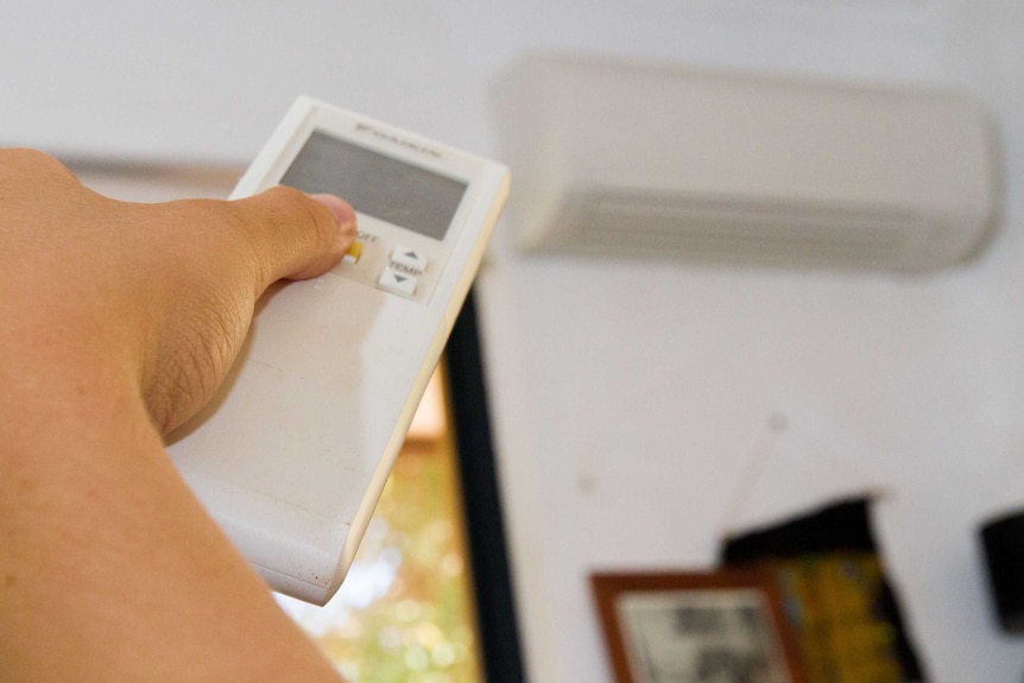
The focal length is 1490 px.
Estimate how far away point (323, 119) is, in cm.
45.5
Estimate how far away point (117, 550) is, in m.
0.27
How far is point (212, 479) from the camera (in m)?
0.37
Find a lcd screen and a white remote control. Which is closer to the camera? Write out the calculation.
Lcd screen: at (378, 183), depth: about 45.2 cm
White remote control: at (339, 343), depth: about 40.3 cm
Compare the depths: 40.3 < 45.2
Answer: white remote control
